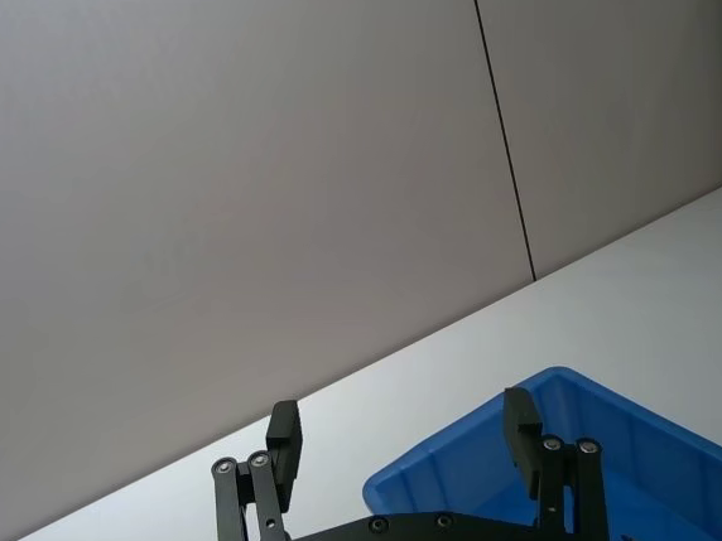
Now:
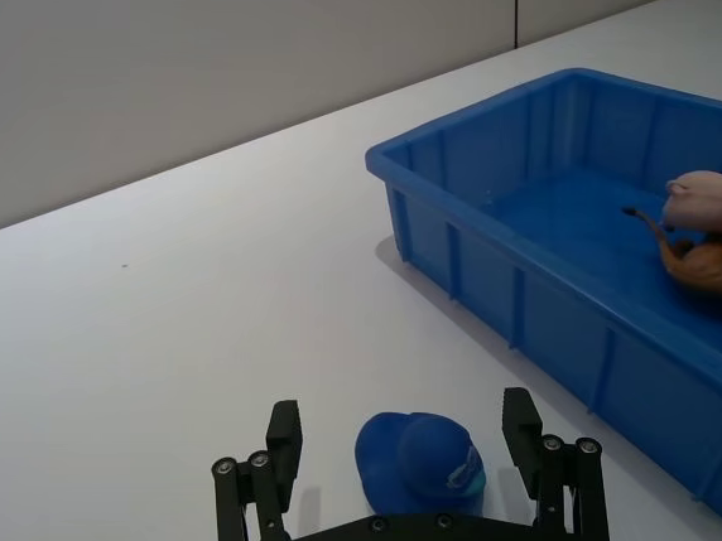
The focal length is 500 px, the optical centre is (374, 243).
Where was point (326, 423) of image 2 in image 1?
out of view
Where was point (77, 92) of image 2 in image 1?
[145, 384]
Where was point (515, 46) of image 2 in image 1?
[533, 277]
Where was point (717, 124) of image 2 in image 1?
[684, 452]
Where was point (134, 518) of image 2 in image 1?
out of view
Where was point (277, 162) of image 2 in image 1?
[310, 431]
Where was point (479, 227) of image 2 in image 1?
out of view
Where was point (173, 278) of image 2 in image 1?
out of view
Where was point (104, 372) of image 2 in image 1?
out of view
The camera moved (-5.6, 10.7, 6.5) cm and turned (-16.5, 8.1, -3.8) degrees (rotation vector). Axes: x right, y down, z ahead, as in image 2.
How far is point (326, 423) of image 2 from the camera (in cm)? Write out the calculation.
Match in image 1: out of view, so can't triangulate
Estimated depth ~ 21.8 cm
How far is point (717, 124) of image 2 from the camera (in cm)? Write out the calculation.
Match in image 1: (684, 452)
Lens distortion: small
Corrected for the turn = (684, 452) rotated by (16.5, -8.1, 3.8) degrees = (567, 304)
Shift in y = 304 - 124 = 180 px
Pixels from centre = 304 - 243 = 61 px
Depth = (focal length * move down - pixels from centre * move ahead) / shift = (500 * 10.7 - 61 * 6.5) / 180 = (5350 - 396.5) / 180 = 4953.5 / 180 = 27.5 cm
